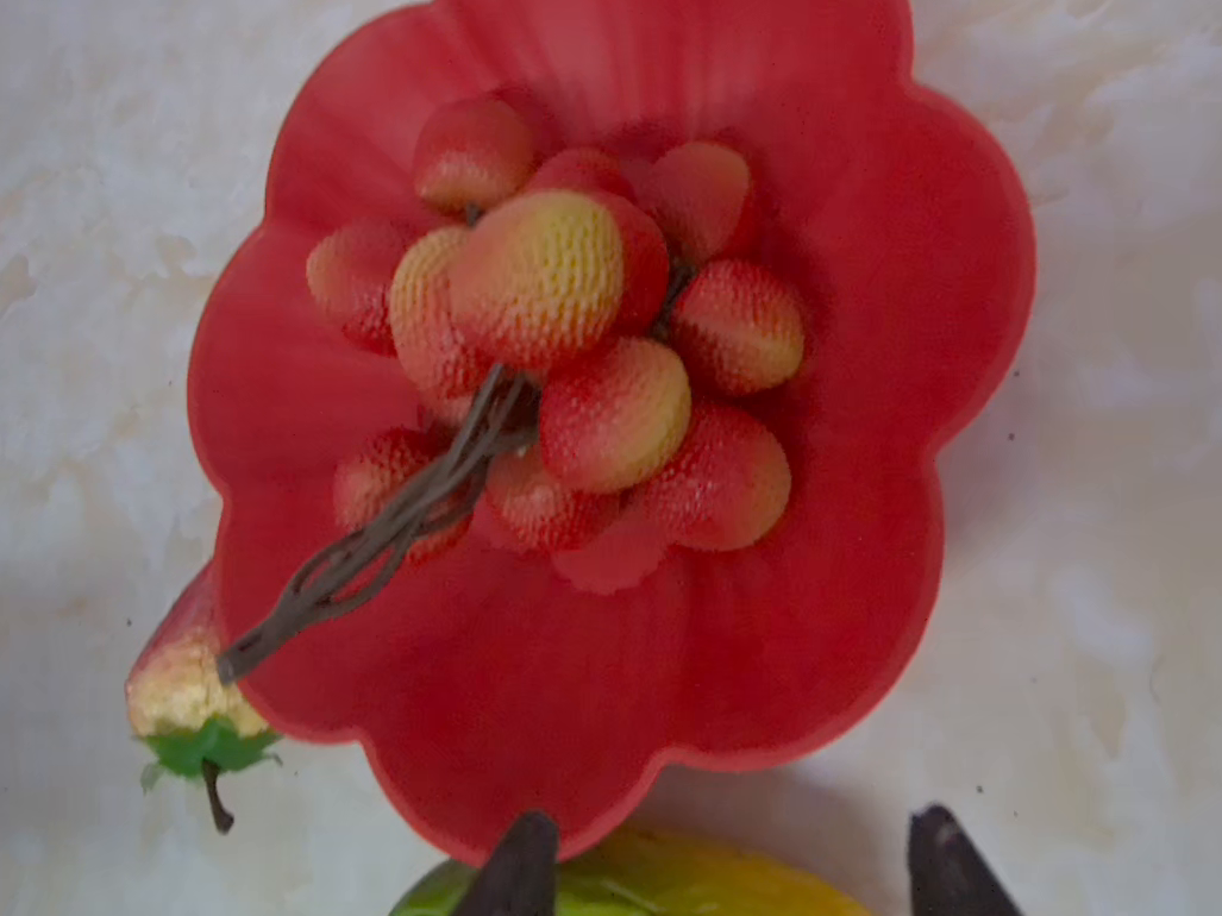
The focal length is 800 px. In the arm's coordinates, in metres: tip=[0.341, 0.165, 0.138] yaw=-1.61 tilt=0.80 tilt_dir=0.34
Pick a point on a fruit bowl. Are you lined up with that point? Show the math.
Fruit bowl: at (522, 691)
Going straight down, the gripper lands at: (895, 730)
Offset right in the picture ≈ -0.097 m
Offset up in the picture ≈ 0.009 m
Picture right, in the arm's axes = (cos(yaw), sin(yaw)) = (cos(-1.61), sin(-1.61)) = (-0.039, -0.999)
Picture up, in the arm's axes = (-sin(yaw), cos(yaw)) = (0.999, -0.039)
Move = offset right · picture right + offset up · picture up = -0.097 · (-0.039, -0.999) + 0.009 · (0.999, -0.039) = (0.013, 0.097) m
Target = tip + move = (0.341, 0.165) + (0.013, 0.097) = (0.354, 0.262) m
Distance to move = √(0.013² + 0.097²) = 0.098 m
Lined up (within 0.02 m)? 0.098 ≥ 0.02, so no
